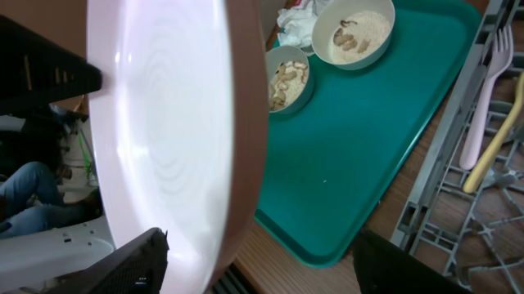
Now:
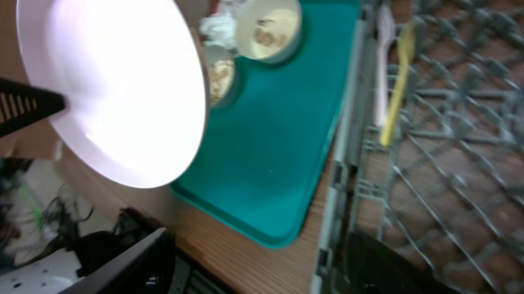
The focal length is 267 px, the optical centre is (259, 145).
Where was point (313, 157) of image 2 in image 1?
[373, 182]
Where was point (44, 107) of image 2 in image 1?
moved
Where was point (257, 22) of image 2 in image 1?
[339, 22]
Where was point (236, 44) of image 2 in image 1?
[312, 43]
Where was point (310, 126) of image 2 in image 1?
[378, 147]
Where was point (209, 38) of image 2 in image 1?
[284, 31]
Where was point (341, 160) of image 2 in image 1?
[416, 202]
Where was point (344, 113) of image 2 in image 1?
[432, 150]
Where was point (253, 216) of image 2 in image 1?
[294, 227]
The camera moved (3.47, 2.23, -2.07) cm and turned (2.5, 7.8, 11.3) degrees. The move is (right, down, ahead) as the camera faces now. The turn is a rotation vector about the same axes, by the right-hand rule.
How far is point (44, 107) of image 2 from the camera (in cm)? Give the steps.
Same point in image 1: it moved, so can't triangulate
Estimated depth ≈ 23.6 cm
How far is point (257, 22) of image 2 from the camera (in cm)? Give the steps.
Same point in image 1: (339, 22)
Lens distortion: small
With the camera's turn undone = (339, 22) rotated by (-2.5, -7.8, -11.3) degrees = (277, 29)
Shift in x = 277 − 257 = 20 px
Pixels from centre = 277 − 259 = 18 px
Depth = (focal length × move right − pixels from centre × move ahead) ÷ shift = (267 × 3.47 − 18 × (-2.07)) ÷ 20 = (926.49 − (-37.26)) ÷ 20 = 963.75 ÷ 20 = 48.2 cm
